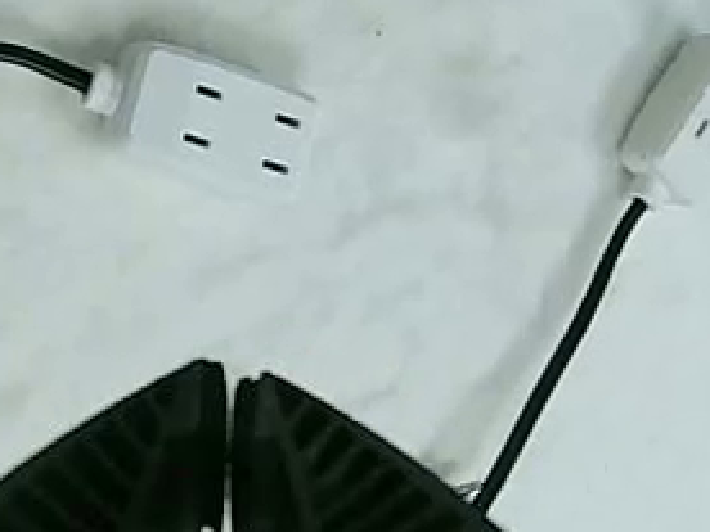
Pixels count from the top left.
the white outlet socket at (201,119) depth (from camera) ... 10.5 inches
depth to point (464,525) ... 4.2 inches
estimated depth of point (515,281) ... 13.4 inches
